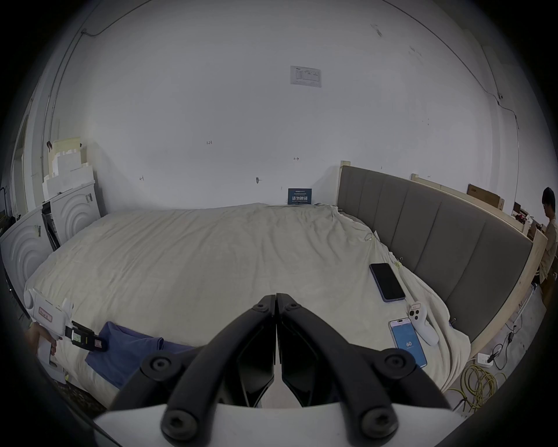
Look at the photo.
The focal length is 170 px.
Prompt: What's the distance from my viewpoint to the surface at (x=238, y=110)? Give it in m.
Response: 0.926 meters

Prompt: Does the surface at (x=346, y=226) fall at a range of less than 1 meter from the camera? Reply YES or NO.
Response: YES

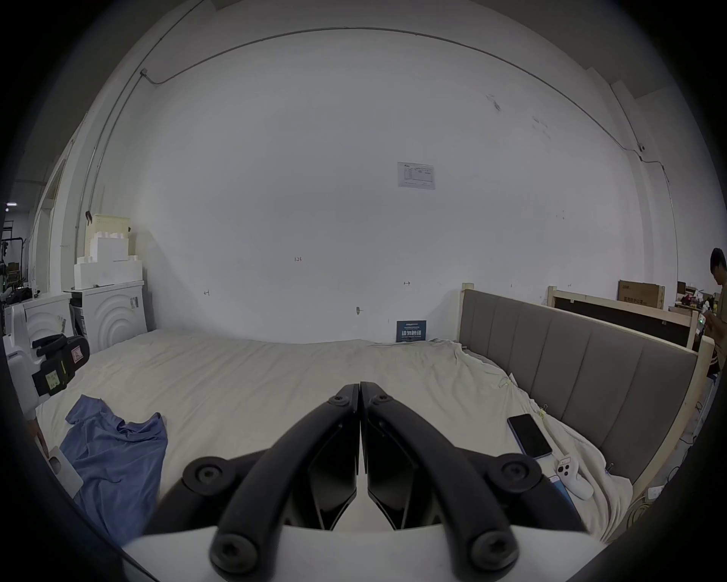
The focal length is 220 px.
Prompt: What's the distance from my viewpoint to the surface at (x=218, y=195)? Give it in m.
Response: 1.075 meters

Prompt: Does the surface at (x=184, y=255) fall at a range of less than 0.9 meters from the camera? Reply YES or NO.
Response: NO

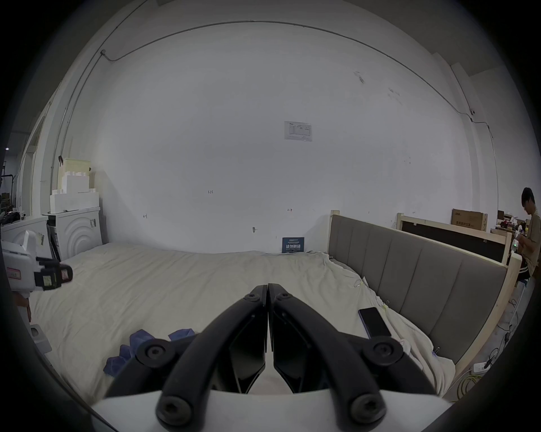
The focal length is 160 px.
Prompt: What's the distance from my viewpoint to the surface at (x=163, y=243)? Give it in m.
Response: 1.163 meters

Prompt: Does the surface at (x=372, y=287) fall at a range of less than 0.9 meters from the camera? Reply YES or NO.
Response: YES

